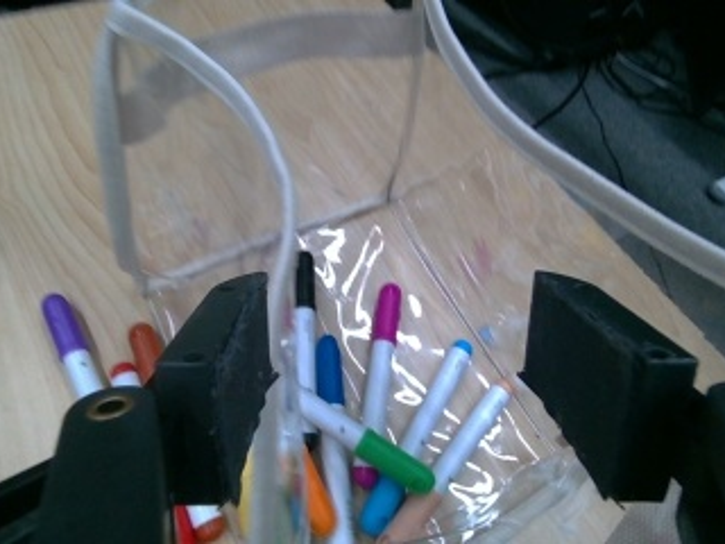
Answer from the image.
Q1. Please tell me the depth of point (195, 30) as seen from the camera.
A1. 47.9 centimeters.

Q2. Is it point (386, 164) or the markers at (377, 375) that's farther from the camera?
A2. Point (386, 164).

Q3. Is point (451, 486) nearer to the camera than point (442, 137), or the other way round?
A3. Point (451, 486).

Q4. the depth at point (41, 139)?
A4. 38.4 centimeters.

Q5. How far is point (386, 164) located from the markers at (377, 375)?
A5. 19.5 centimeters.

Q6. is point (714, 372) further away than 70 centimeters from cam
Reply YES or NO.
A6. NO.

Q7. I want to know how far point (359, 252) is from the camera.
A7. 37.4 centimeters.

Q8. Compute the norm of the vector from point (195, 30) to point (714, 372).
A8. 53.9 centimeters.

